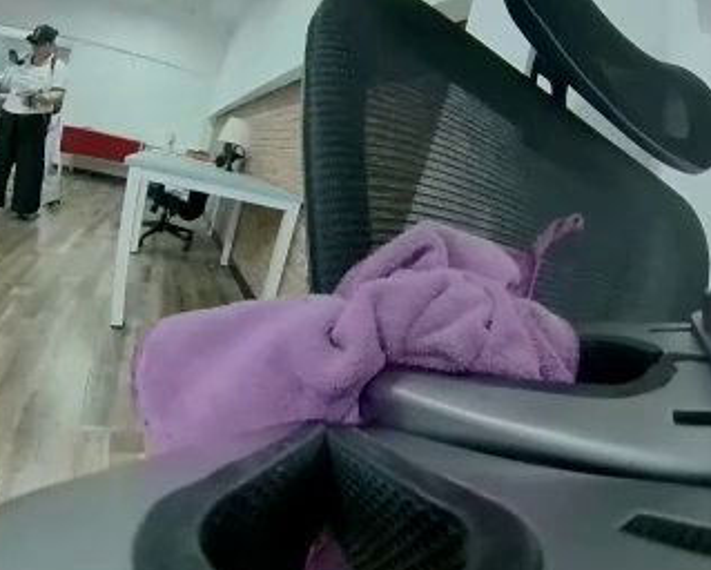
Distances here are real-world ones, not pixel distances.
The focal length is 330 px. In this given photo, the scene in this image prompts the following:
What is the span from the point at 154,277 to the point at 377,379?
226.3cm

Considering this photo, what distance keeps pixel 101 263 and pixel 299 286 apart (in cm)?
144.6

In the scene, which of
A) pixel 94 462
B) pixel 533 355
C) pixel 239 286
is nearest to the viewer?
pixel 533 355

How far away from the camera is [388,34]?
15.4 centimetres

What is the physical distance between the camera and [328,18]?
0.135 m

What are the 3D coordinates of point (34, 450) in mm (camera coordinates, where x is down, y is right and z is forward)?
(480, -854, 630)

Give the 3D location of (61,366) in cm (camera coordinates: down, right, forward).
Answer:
(32.6, -107.1, 95.6)

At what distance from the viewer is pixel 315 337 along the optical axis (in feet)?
0.348

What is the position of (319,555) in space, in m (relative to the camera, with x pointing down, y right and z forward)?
(0.095, -0.010, 0.100)

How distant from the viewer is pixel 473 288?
124mm

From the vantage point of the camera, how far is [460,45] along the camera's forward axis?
18.2 cm

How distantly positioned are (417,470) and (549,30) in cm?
26.8

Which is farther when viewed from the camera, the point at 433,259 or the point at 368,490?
the point at 433,259

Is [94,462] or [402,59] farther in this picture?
[94,462]

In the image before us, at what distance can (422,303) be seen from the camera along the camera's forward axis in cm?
11.8

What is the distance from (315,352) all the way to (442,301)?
1.93 inches

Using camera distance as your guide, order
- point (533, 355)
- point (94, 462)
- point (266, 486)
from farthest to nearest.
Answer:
point (94, 462)
point (533, 355)
point (266, 486)

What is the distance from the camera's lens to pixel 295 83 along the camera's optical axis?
1.929m

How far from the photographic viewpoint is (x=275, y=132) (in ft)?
6.971

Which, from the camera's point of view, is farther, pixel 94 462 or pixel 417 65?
pixel 94 462

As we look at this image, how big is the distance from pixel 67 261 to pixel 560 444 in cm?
244.5

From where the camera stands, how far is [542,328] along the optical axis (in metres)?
0.129

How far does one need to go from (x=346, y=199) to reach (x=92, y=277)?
2.144 metres
